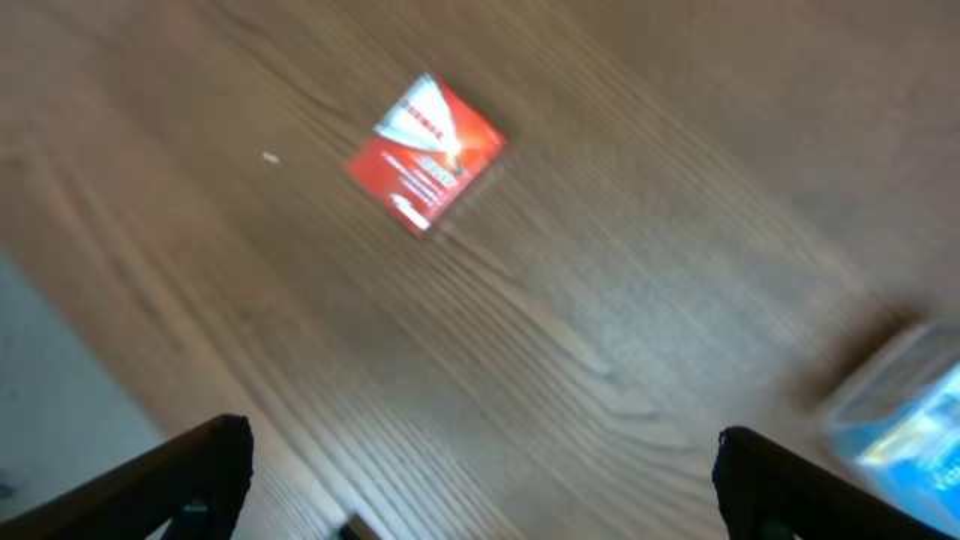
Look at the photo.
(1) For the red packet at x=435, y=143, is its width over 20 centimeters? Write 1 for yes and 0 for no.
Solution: 0
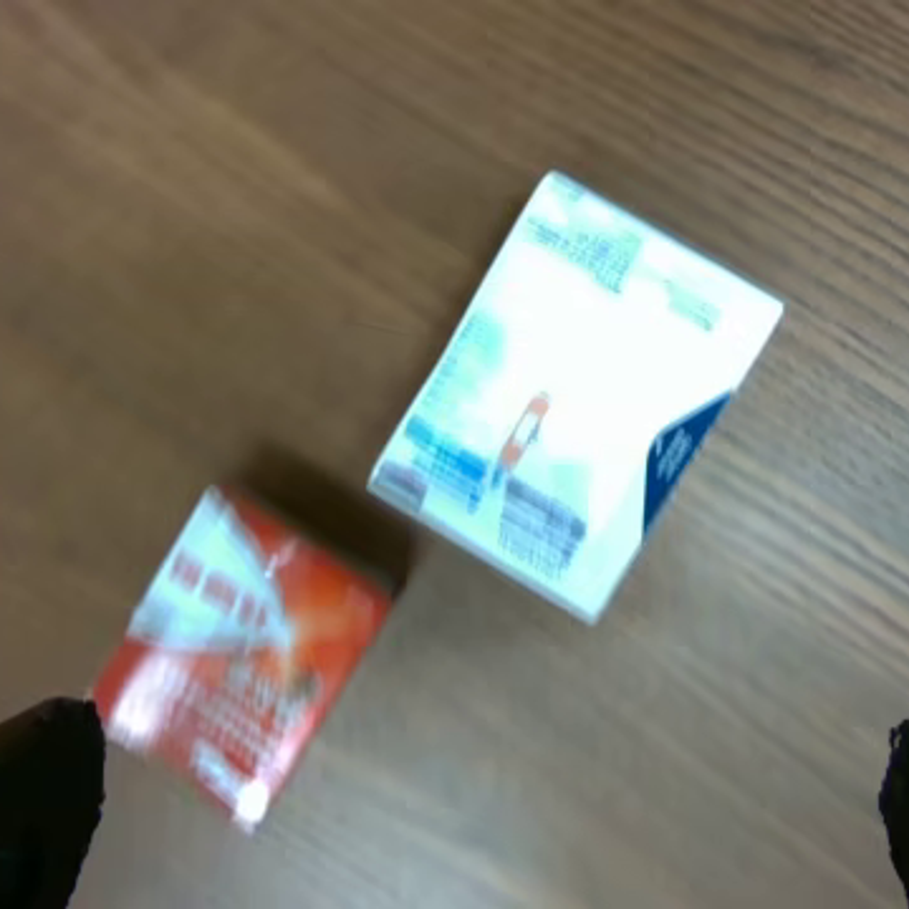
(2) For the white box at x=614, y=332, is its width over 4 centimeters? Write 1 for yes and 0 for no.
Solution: 1
